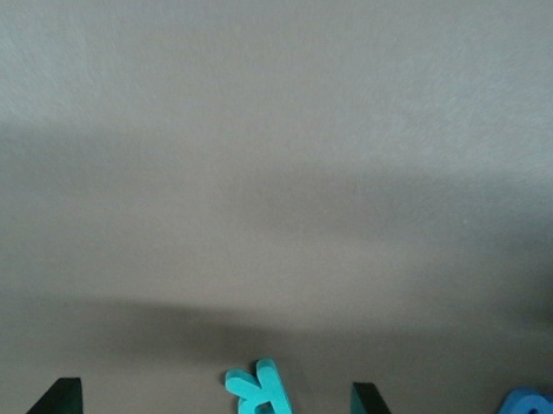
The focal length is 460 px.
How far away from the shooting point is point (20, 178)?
0.20m

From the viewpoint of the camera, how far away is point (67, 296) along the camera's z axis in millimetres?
207

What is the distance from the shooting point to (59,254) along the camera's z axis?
20.3 centimetres

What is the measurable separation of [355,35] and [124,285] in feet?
0.50

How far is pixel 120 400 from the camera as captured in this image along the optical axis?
0.22 m

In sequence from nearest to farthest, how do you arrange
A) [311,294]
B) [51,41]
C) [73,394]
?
[73,394] < [51,41] < [311,294]

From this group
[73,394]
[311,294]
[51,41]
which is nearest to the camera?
[73,394]

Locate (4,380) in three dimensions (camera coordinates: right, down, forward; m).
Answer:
(-0.134, 0.085, 0.211)

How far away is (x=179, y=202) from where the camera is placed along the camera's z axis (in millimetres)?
205

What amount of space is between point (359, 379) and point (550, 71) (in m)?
0.17

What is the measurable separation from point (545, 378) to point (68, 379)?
22.9cm

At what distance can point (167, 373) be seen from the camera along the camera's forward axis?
218 mm

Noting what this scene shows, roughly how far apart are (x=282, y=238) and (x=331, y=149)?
0.04m

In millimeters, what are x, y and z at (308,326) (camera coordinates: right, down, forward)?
(16, 58, 221)

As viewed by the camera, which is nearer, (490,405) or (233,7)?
(233,7)

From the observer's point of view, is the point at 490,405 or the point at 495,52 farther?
the point at 490,405

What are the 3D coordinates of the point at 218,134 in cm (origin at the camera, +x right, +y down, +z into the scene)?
(-2.6, -3.2, 20.1)

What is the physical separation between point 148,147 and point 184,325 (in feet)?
0.28

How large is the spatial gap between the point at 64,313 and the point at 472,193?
0.655ft

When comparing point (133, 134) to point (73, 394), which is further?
point (133, 134)

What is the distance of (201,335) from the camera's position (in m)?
0.22

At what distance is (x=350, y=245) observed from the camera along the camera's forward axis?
0.22 m

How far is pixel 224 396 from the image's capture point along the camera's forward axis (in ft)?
0.73
